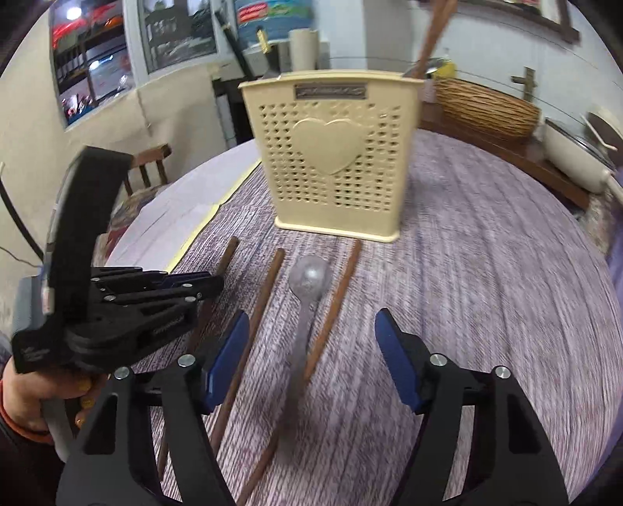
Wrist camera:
Measured from the camera, the point at (191, 176) is 386 millimetres away.
Measured from the camera, the point at (314, 82) is 137 millimetres away.
Measured from the camera, the point at (447, 307) is 171 millimetres away.
Measured from the camera, the point at (153, 422) is 116 millimetres away.
Measured from the camera, the point at (400, 345) is 85 millimetres away.
Measured from the camera, the point at (412, 57) is 740 millimetres away.
The camera is separated from the point at (145, 161) by 576 millimetres.
Going straight from the point at (400, 345) to the point at (412, 57) covers 1194 millimetres.
